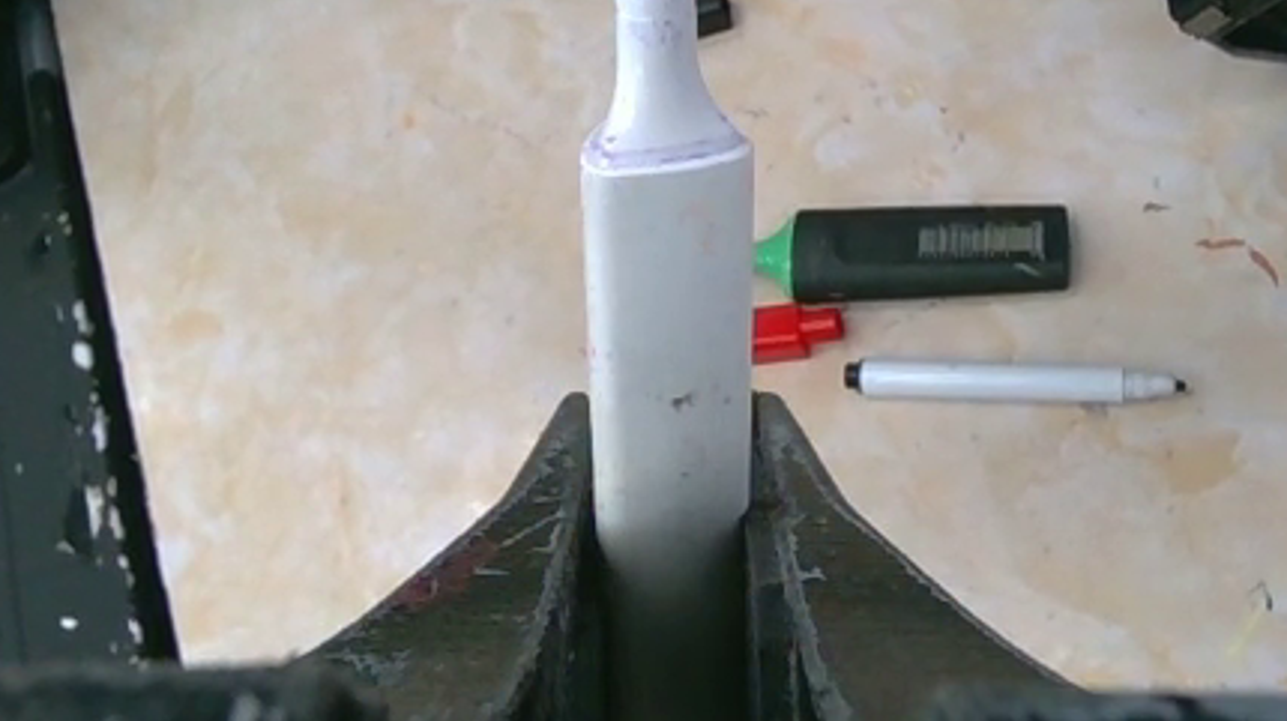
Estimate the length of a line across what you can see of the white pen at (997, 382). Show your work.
Real size ≈ 8.5 cm
Edge pixels: (845, 378), (1186, 388)
Apparent size = √((1186 − 845)² + (388 − 378)²) = 341 px
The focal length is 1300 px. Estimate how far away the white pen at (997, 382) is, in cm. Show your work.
Depth = focal length × real size ÷ apparent size = 1300 × 8.5 ÷ 341 = 32.4 cm
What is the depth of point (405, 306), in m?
0.41
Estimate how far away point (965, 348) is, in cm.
34.3
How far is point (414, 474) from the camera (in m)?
0.38
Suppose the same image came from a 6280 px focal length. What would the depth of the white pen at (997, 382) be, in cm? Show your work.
Depth = focal length × real size ÷ apparent size = 6280 × 8.5 ÷ 341 = 156.5 cm
